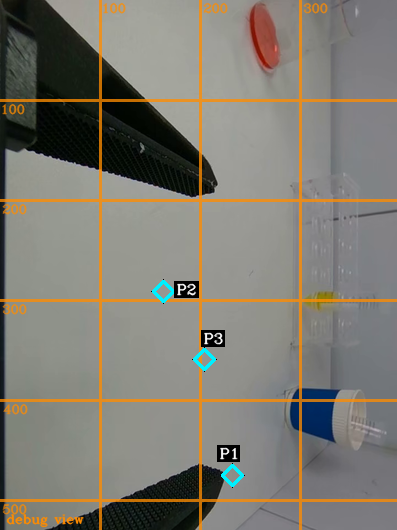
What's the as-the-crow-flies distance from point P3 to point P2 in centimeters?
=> ~8.9 centimeters
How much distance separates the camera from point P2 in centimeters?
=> ~31.0 centimeters
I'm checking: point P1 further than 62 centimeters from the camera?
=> no
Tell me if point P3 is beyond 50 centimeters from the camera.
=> no
